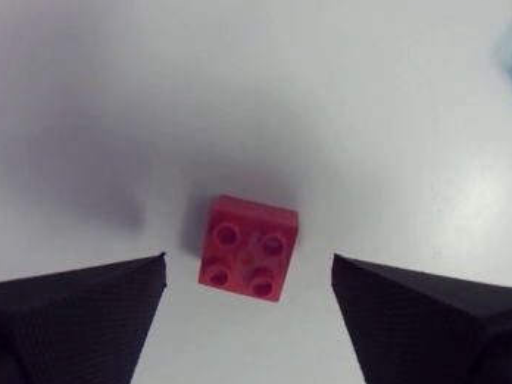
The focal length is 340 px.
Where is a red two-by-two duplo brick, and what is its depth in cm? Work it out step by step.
Position in the image: (252, 231)
Endpoints: (205, 238), (291, 258)
Apparent span = sqrt((291 - 205)^2 + (258 - 238)^2) = 88 px
Physical span: about 3.1 cm
Depth = focal length * physical span / apparent span = 340 * 3.1 / 88 = 12.0 cm
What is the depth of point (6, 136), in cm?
14.0
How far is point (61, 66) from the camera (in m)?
0.13
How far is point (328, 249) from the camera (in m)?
0.13
